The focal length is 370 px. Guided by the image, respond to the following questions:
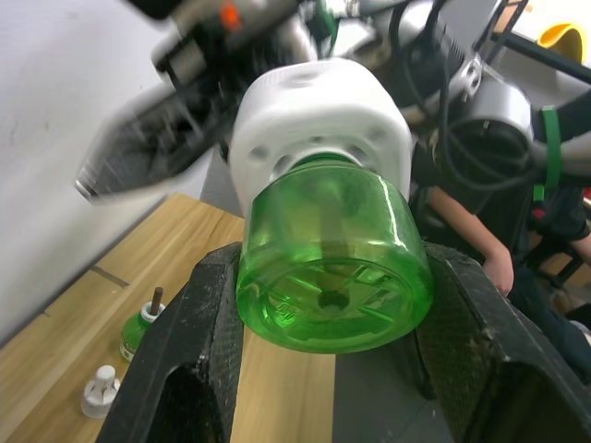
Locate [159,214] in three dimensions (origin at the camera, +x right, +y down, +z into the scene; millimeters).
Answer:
(-195, -8, 518)

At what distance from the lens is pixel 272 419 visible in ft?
1.07

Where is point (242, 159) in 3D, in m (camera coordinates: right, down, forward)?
(-0.015, -0.017, 0.105)

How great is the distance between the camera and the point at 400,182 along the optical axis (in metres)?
0.11

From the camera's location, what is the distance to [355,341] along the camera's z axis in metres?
0.09

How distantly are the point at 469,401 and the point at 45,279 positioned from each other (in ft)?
1.31

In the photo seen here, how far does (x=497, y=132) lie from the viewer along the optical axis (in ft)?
0.81

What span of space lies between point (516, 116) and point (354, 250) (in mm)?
237

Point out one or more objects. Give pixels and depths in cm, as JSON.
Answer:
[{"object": "green translucent plastic bottle", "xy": [334, 268], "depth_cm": 7.2}]

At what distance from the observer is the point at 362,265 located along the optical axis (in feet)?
0.23

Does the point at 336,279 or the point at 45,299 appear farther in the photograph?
the point at 45,299

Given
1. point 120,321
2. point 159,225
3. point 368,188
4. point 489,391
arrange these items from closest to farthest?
point 489,391
point 368,188
point 120,321
point 159,225

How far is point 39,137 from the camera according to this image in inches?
11.12

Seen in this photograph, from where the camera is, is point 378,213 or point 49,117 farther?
point 49,117

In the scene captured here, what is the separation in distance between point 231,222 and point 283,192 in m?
0.49

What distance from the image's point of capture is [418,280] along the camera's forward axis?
0.07 meters

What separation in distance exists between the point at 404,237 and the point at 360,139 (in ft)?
0.12

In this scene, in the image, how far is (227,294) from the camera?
0.238 feet
